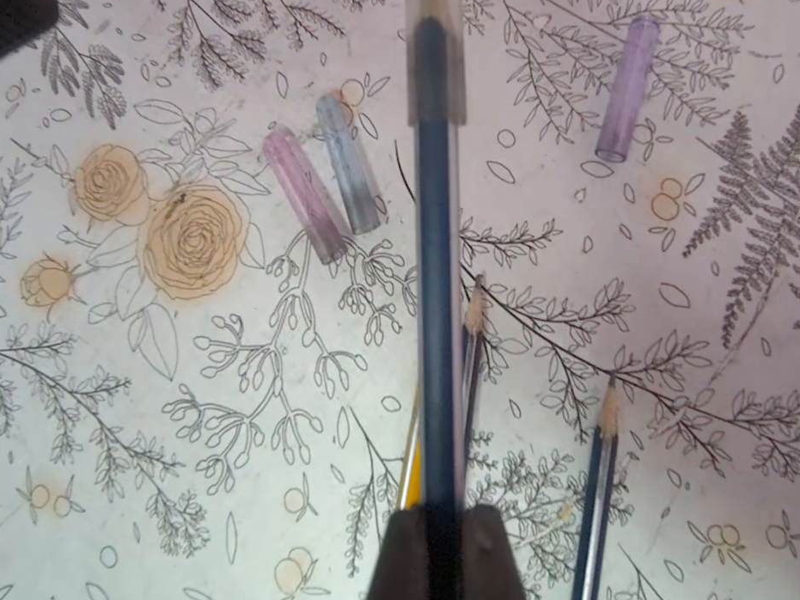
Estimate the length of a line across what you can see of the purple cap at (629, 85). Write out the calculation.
True span ≈ 4.8 cm
Opposite edges: (608, 160), (649, 17)
Apparent span = sqrt((649 - 608)^2 + (160 - 17)^2) = 149 px
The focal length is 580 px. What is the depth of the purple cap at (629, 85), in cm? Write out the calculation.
Distance from the camera = focal length * true span / apparent span = 580 * 4.8 / 149 = 18.7 cm
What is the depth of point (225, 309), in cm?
19.9
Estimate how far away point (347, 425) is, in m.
0.187
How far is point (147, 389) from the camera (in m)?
0.197
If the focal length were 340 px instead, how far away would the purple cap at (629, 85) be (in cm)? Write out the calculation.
Distance from the camera = focal length * true span / apparent span = 340 * 4.8 / 149 = 11.0 cm
